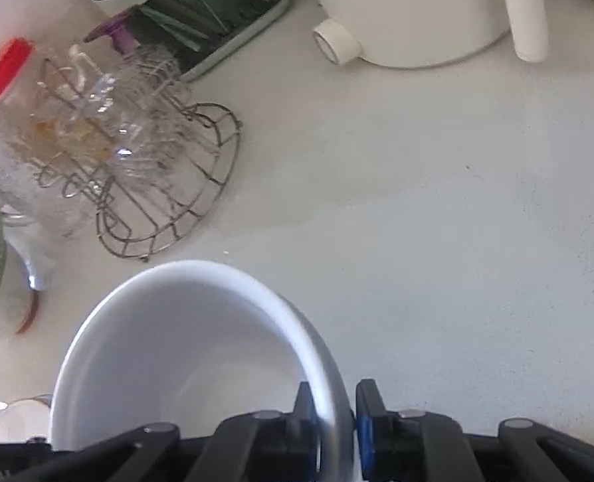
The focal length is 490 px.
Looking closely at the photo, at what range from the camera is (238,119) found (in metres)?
0.43

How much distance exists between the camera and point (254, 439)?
0.09 metres

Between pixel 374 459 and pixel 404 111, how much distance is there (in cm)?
29.4

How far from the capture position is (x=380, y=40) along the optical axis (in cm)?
34.0

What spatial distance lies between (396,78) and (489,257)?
0.17m

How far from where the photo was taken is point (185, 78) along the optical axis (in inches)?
19.21

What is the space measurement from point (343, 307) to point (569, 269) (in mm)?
134

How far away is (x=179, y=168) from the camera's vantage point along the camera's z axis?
349 mm

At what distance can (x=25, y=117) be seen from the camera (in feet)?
1.39

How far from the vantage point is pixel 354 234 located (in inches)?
12.36

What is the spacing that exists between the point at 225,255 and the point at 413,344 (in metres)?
0.16

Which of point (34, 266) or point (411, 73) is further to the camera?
point (34, 266)

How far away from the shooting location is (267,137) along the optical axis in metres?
0.40

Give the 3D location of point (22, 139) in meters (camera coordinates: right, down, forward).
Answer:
(-0.271, -0.103, 0.422)

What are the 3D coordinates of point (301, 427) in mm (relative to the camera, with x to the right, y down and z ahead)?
(1, 39, 97)

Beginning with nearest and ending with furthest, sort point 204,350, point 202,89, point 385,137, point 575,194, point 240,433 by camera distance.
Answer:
point 240,433 < point 204,350 < point 575,194 < point 385,137 < point 202,89

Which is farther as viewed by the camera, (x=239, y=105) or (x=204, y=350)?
(x=239, y=105)

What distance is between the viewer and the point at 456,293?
263mm

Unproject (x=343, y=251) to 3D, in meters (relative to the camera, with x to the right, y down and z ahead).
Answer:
(0.030, 0.006, 0.312)

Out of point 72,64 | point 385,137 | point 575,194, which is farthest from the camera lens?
point 72,64

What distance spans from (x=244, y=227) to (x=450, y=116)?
169 millimetres
